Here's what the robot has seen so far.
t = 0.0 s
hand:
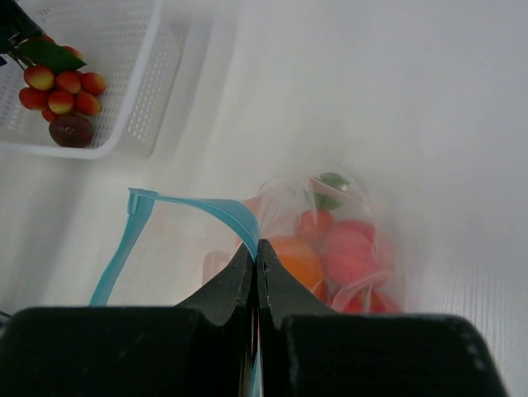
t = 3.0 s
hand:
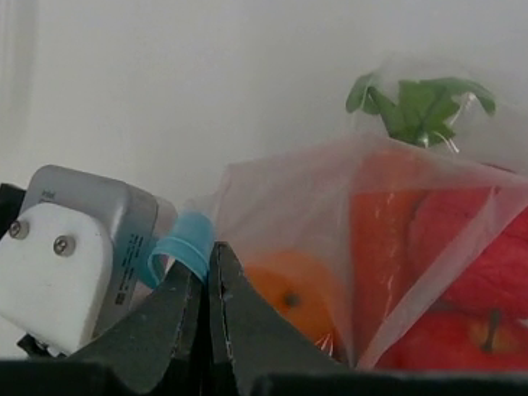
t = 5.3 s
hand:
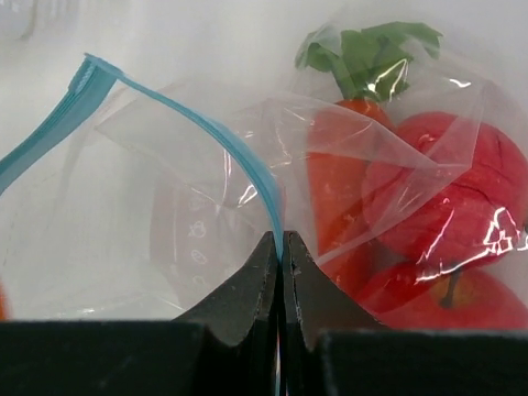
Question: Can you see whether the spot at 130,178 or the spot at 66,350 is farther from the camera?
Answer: Between the spot at 130,178 and the spot at 66,350, the object deeper in the scene is the spot at 130,178.

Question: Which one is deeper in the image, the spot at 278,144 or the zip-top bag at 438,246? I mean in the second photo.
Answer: Comparing the spot at 278,144 and the zip-top bag at 438,246, the more distant object is the spot at 278,144.

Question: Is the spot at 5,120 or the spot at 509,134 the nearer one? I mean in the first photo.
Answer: Between the spot at 5,120 and the spot at 509,134, the lens is nearest to the spot at 509,134.

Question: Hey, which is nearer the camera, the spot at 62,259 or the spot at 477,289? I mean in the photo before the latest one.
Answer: In the depth comparison of the spot at 62,259 and the spot at 477,289, the closer one is the spot at 62,259.

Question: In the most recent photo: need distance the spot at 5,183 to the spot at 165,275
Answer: Measured in 3D, the distance from the spot at 5,183 to the spot at 165,275 is 6.5 inches.

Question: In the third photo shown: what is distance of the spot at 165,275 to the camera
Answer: Along the camera's viewing axis, the spot at 165,275 is 11.2 inches out.

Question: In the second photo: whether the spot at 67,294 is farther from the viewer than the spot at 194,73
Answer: no

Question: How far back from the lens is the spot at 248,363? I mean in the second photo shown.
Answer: Looking through the camera, the spot at 248,363 is about 3.0 inches away.

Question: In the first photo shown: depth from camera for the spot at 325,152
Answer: From the lens, the spot at 325,152 is about 15.8 inches away.

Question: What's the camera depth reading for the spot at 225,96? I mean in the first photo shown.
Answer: The depth of the spot at 225,96 is 18.8 inches.

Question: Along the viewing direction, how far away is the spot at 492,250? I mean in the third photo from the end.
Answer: The spot at 492,250 sits 12.5 inches from the camera.

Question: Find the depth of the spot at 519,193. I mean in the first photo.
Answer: The spot at 519,193 lies at roughly 12.6 inches from the camera.

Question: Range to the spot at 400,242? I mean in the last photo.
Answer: The distance from the camera to the spot at 400,242 is 7.2 inches.

